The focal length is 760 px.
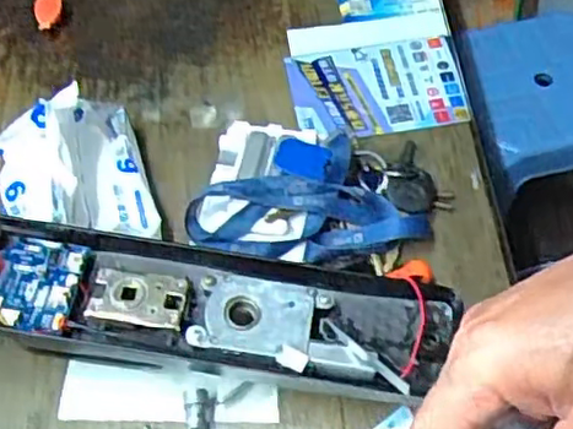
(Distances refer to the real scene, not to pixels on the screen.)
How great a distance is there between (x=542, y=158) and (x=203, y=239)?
0.67m

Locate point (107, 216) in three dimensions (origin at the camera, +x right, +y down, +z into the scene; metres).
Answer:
(-0.124, 0.001, 0.532)

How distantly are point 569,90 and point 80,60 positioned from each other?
2.337 ft

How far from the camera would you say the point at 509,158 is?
1.04 metres

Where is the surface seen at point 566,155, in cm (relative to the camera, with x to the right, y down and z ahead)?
(38.5, -8.2, 104.1)

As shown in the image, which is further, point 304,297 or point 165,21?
point 165,21

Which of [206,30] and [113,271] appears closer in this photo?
[113,271]

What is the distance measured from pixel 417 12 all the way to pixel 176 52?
0.707 ft

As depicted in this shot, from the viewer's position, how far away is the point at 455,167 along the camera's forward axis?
56.8 centimetres

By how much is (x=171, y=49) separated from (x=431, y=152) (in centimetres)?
24.9

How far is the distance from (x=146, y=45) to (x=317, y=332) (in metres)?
0.34

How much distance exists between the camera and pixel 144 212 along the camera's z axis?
1.767 feet

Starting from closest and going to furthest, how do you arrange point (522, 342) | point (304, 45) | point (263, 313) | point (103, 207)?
point (522, 342) → point (263, 313) → point (103, 207) → point (304, 45)

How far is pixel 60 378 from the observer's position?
486 mm

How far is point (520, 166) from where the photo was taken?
3.441ft

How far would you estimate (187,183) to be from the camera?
562 millimetres

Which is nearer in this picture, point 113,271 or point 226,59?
point 113,271

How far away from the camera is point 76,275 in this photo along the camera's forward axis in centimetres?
46.6

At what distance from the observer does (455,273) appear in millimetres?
514

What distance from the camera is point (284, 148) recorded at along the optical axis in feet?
1.80

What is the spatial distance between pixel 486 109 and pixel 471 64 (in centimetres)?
7.5

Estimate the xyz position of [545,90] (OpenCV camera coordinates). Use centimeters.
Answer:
(37.1, -17.8, 108.2)

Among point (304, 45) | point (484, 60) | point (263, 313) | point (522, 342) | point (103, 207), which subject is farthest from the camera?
point (484, 60)
